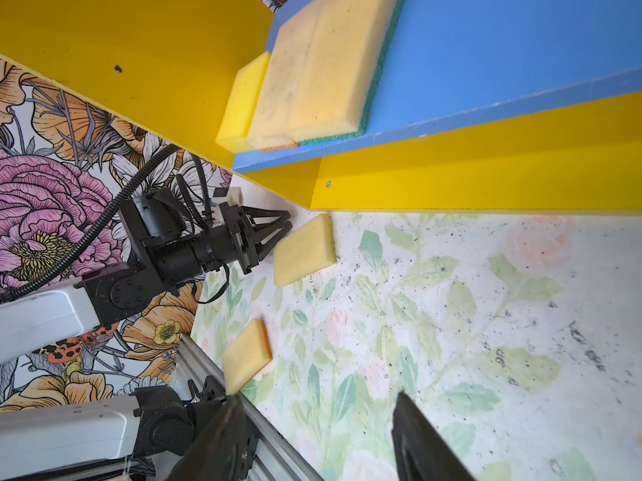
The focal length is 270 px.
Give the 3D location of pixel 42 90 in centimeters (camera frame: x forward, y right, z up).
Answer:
(50.9, -51.7, 26.1)

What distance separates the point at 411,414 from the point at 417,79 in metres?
0.163

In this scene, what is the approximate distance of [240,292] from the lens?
0.532 meters

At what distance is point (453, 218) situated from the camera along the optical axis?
27.2cm

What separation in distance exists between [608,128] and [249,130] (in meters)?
0.287

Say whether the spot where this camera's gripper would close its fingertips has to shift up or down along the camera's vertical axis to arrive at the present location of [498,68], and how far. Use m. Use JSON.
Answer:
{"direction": "up", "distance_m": 0.130}

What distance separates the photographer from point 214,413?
0.404m

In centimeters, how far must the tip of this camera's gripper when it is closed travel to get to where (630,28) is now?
16.8

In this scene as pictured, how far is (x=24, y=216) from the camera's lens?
19.62 inches

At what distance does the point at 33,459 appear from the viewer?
10.87 inches

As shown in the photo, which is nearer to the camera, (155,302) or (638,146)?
(638,146)

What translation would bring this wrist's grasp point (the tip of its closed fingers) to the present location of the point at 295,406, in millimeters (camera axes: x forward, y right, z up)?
(264, -33, -157)

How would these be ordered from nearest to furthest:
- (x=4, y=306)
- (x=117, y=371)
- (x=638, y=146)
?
(x=638, y=146)
(x=4, y=306)
(x=117, y=371)

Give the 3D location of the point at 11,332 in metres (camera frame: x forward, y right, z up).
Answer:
(0.268, -0.320, -0.088)

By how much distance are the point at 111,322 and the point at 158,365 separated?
43.6 cm

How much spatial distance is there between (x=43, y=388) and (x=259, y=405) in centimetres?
48.3

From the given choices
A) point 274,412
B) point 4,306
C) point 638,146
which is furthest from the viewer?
point 274,412

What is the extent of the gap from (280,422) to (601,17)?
44.3 centimetres

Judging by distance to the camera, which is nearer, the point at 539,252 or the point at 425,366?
the point at 539,252

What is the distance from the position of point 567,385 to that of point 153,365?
2.568 ft

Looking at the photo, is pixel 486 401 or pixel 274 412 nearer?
pixel 486 401

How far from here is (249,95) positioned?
280mm

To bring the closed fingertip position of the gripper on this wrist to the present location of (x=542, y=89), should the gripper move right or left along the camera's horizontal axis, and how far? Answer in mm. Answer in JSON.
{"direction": "right", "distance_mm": 93}

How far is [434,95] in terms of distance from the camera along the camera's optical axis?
151 millimetres

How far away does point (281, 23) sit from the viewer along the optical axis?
339 mm

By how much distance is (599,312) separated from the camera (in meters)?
0.185

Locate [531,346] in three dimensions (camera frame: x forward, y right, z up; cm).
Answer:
(20.5, 16.1, -7.6)
